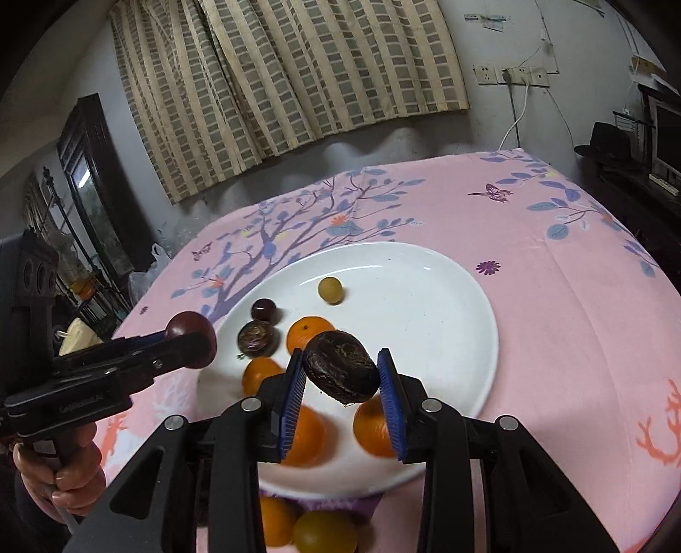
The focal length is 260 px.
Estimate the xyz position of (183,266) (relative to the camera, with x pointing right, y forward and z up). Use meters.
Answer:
(-0.369, 0.529, 0.055)

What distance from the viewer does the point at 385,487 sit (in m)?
0.104

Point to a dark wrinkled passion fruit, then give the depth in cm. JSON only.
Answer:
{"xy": [343, 372], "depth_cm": 10.3}

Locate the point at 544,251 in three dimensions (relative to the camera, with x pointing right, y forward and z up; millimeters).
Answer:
(217, 218, 42)

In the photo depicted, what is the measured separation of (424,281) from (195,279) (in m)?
0.425

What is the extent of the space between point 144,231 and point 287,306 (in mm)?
1581

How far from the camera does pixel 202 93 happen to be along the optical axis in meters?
0.711

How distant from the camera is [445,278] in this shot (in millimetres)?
224

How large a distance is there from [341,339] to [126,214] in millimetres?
1702

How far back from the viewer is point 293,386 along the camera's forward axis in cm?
9.2

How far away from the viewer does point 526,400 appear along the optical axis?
0.134 metres

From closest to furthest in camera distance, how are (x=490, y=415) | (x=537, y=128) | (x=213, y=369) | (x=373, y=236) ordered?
(x=490, y=415) → (x=213, y=369) → (x=373, y=236) → (x=537, y=128)

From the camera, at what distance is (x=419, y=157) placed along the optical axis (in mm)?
910

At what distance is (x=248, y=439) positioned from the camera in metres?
0.063

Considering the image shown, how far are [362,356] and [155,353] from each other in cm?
10.9

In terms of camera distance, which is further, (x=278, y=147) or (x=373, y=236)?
(x=278, y=147)

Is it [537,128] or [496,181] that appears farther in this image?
[537,128]

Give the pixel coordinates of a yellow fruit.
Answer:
[326,532]

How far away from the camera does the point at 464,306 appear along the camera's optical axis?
0.196 metres
